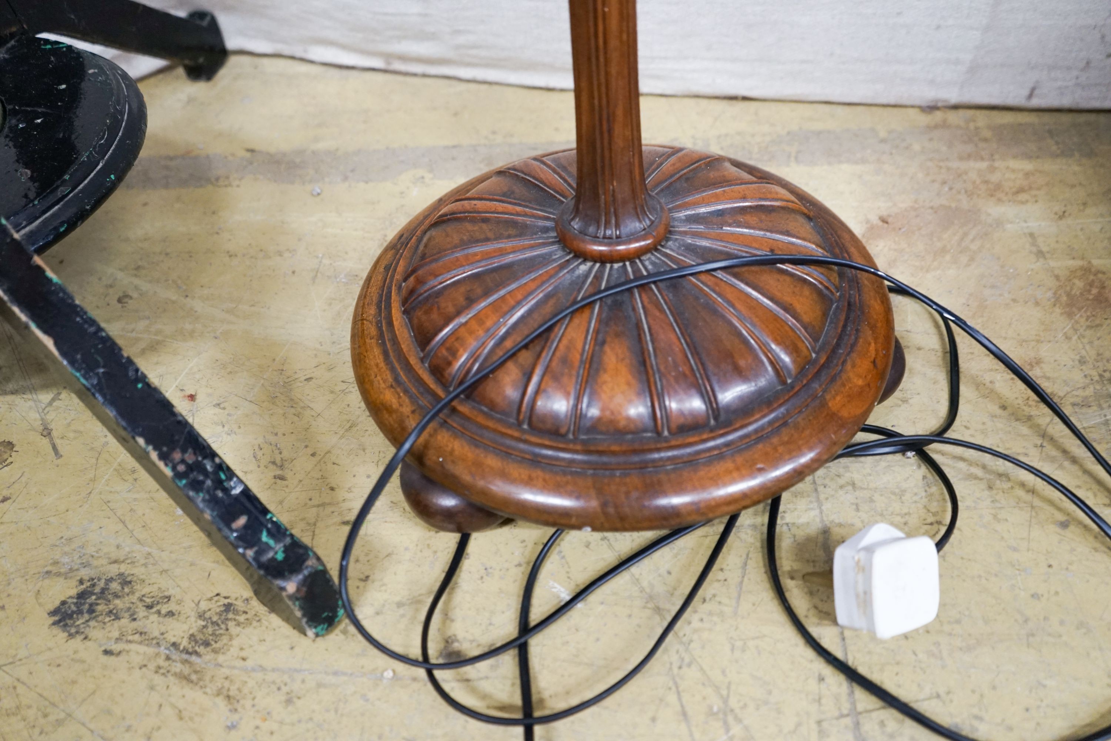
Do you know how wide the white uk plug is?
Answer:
approximately 5.5 cm
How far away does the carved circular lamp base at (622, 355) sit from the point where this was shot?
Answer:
approximately 67.8 cm
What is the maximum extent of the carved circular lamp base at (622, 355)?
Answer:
approximately 28.1 cm
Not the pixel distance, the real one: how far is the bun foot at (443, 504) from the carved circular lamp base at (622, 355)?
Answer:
approximately 13.2 cm
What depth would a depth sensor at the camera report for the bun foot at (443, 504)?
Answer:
approximately 71.9 cm
